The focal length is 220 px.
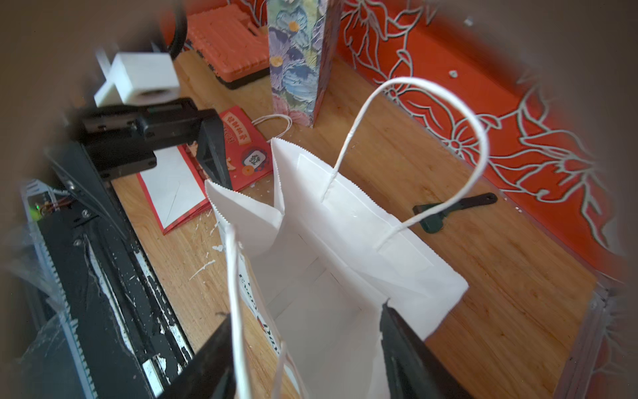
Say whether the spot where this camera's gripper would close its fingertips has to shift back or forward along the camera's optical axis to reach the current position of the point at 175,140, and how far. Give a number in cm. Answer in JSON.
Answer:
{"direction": "forward", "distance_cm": 14.6}

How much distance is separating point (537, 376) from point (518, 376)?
0.125 feet

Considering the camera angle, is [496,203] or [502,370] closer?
[502,370]

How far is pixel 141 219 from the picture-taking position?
0.43m

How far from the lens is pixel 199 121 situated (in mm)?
241

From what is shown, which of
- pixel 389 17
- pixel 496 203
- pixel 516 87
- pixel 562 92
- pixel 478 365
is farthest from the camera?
pixel 389 17

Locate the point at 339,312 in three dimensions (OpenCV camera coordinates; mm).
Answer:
(48, 196, 401)

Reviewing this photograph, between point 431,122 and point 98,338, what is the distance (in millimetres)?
847

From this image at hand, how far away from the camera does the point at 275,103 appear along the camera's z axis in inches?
21.83

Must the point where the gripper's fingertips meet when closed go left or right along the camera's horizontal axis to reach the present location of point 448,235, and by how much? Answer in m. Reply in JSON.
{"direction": "right", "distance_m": 0.303}

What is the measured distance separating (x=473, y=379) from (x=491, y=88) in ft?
1.87

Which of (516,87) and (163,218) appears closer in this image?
(163,218)

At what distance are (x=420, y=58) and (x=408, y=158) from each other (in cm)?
26.0

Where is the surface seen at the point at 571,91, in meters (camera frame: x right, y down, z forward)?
(0.514, -0.189, 0.442)

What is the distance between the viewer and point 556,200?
53.2cm

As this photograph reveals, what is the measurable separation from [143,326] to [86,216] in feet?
0.74

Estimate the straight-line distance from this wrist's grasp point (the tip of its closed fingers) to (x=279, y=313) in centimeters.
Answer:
33.0

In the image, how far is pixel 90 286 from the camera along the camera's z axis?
1.221 feet

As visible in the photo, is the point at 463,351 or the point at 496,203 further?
the point at 496,203

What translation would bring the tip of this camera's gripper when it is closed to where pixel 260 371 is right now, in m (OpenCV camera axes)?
(-0.081, 0.207, 0.254)

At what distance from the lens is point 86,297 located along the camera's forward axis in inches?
14.38

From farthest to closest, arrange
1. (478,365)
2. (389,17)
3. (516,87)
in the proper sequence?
(389,17), (516,87), (478,365)

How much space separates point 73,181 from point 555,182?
83.2cm

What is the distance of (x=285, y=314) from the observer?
0.39 meters

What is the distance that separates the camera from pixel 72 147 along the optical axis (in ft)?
0.57

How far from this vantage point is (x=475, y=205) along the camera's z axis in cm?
54.3

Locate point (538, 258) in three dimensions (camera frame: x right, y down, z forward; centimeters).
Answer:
(50.9, 13.4, 50.1)
